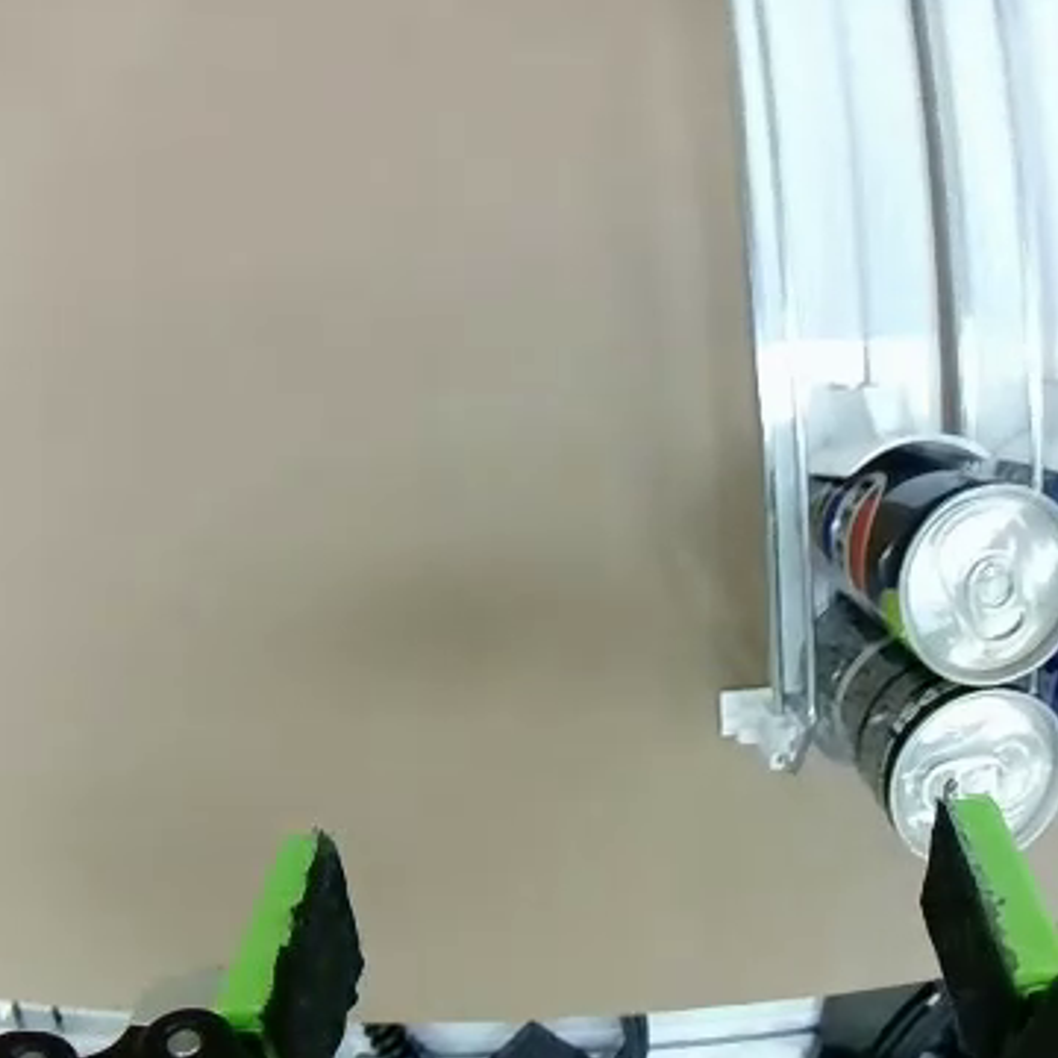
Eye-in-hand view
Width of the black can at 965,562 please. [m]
0.048 meters
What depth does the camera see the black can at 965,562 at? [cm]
25.6 centimeters
